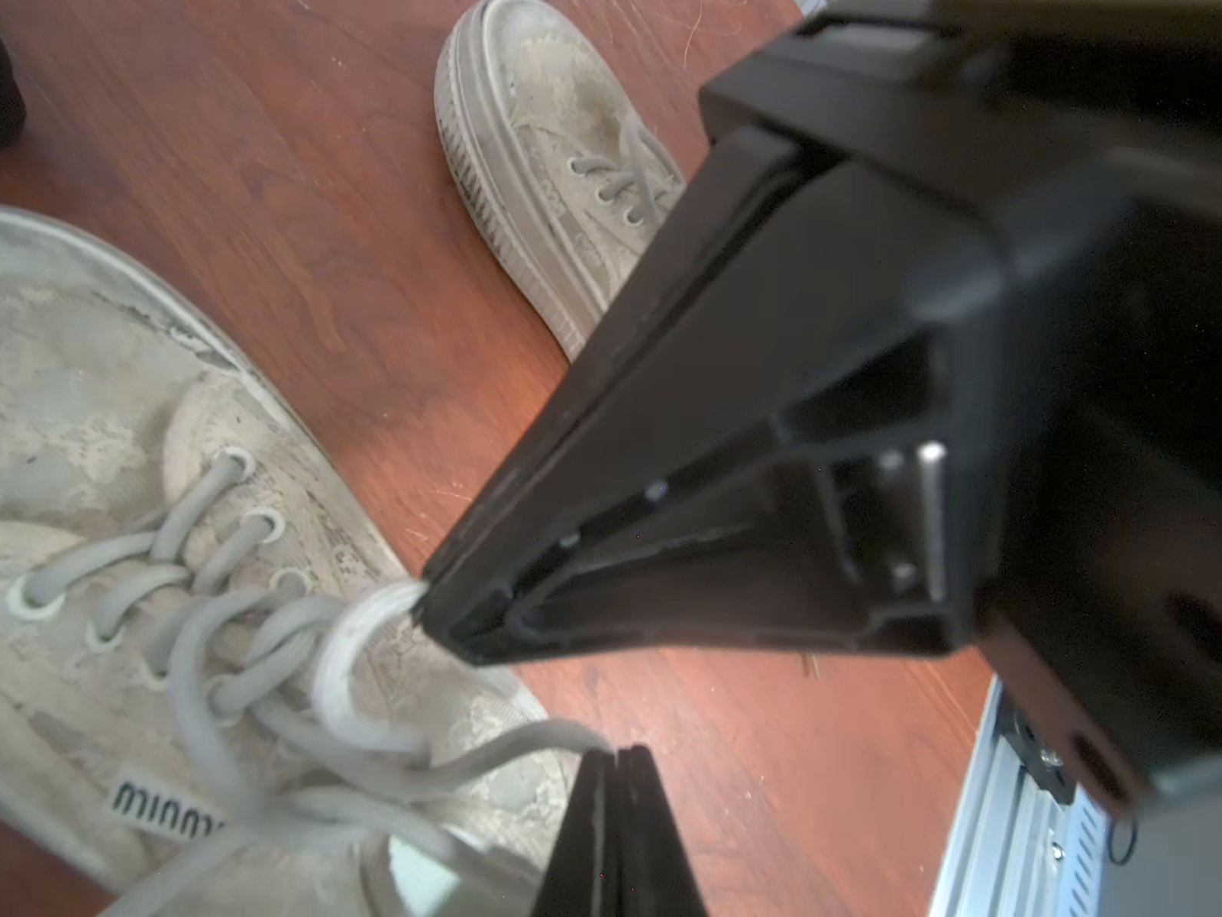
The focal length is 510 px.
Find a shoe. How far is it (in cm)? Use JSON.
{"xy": [572, 183], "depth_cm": 21.1}
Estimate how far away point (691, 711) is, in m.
0.222
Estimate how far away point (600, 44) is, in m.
0.326
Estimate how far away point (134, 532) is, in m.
0.112
